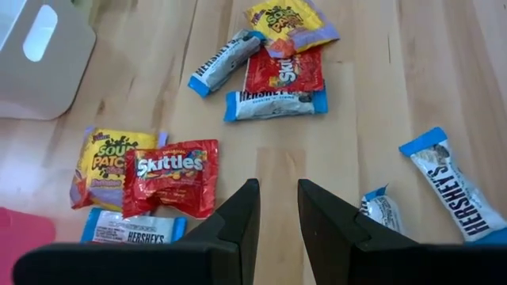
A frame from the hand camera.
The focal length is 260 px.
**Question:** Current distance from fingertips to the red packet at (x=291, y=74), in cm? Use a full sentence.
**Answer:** From the end effector fingertips to the red packet at (x=291, y=74) it is 15.2 cm.

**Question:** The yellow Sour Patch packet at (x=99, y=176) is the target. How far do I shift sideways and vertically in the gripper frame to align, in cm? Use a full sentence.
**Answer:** In the gripper frame, pointing the fingers straight at the yellow Sour Patch packet at (x=99, y=176) calls for a shift of 14.7 cm left and 4.6 cm down.

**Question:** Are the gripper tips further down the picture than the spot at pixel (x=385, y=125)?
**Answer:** Yes.

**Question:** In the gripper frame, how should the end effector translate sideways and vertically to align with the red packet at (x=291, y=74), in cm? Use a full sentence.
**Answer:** The alignment correction needed for the red packet at (x=291, y=74) in gripper coordinates is 2.2 cm right and 3.6 cm up.

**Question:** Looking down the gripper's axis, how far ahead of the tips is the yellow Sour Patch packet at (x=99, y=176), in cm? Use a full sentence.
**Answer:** To be level with the yellow Sour Patch packet at (x=99, y=176), the gripper must still advance 10.2 cm.

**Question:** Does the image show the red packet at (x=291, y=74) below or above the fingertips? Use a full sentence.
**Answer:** In the image, the red packet at (x=291, y=74) is above the fingertips.

